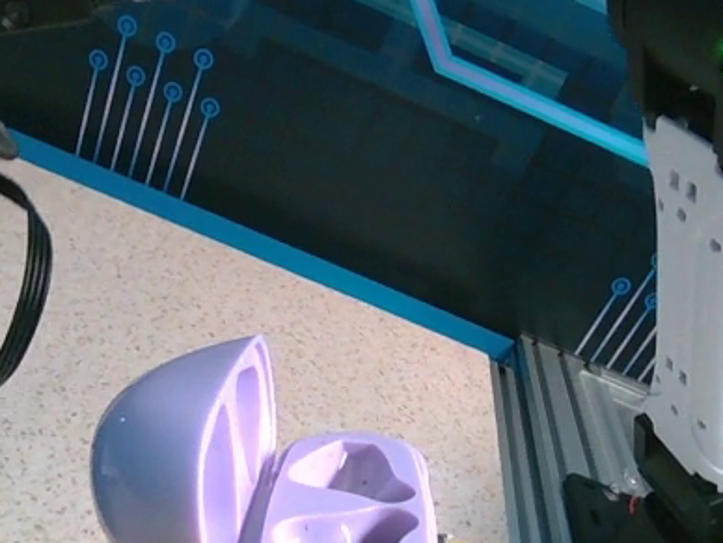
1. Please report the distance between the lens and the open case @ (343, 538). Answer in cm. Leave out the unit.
7.5
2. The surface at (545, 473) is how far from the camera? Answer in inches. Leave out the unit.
21.8
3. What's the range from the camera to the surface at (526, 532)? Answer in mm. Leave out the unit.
485
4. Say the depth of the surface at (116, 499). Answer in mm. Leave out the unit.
67
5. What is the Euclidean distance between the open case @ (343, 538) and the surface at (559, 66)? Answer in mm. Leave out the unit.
627
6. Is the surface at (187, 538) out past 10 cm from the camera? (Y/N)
N
